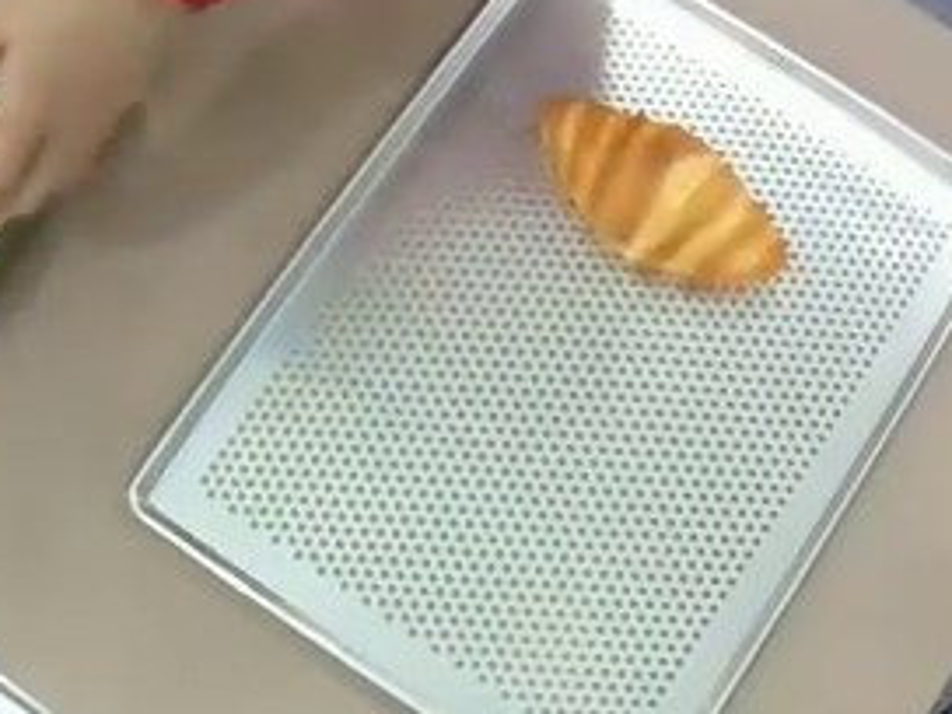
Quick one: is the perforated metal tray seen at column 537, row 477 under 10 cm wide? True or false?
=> false
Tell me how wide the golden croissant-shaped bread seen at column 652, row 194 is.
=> 7.1 cm
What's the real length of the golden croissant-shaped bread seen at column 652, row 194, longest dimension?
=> 14.3 cm
